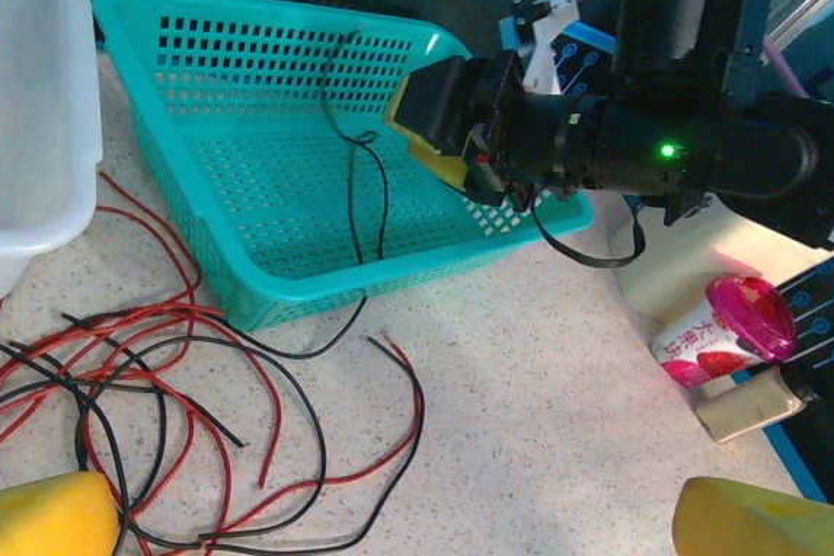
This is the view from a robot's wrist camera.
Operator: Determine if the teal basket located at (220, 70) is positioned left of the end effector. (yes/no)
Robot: yes
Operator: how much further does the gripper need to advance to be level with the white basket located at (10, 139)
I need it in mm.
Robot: 308
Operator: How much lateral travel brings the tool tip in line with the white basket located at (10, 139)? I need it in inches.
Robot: left 10.0
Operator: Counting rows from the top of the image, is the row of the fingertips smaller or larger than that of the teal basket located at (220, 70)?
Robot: larger
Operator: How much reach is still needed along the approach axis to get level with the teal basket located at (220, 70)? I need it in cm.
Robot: 41.7
